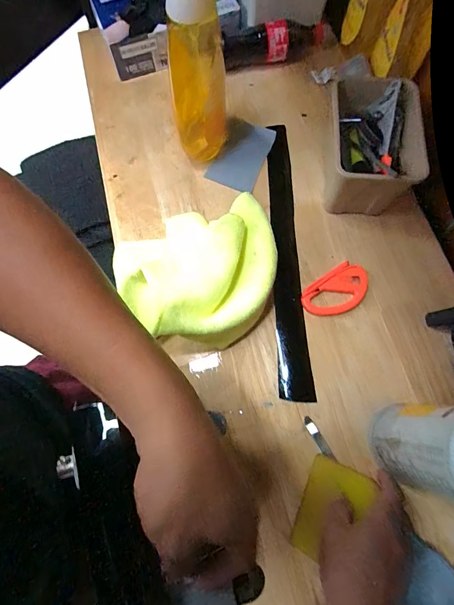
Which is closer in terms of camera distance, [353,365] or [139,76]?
[353,365]

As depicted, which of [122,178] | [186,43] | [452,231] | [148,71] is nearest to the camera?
[186,43]

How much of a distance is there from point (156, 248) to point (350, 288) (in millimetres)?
265

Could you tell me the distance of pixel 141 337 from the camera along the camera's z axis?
0.192m

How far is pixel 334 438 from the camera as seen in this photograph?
1.249ft

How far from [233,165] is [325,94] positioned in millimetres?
200

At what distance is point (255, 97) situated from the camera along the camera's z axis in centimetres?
53.3

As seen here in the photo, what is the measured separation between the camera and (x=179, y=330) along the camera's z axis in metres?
0.339

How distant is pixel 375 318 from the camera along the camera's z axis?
1.425 ft

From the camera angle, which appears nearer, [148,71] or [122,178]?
[122,178]

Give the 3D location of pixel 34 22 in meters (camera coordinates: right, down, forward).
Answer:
(-0.374, -0.542, 0.627)

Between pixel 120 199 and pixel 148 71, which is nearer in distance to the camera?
pixel 120 199

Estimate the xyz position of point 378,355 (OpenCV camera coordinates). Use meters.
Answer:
(0.198, 0.069, 0.421)

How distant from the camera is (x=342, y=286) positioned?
0.437m

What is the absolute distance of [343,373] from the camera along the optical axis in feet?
1.366

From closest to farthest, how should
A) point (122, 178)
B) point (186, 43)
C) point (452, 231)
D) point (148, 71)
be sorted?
point (186, 43)
point (452, 231)
point (122, 178)
point (148, 71)

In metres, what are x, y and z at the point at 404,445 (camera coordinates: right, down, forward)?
(0.171, 0.138, 0.311)

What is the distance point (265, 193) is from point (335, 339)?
235 millimetres

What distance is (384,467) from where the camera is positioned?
0.352m

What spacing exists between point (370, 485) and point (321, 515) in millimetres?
61

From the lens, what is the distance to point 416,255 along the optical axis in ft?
1.476

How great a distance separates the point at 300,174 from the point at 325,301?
0.680ft

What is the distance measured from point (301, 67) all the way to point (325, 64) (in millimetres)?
39
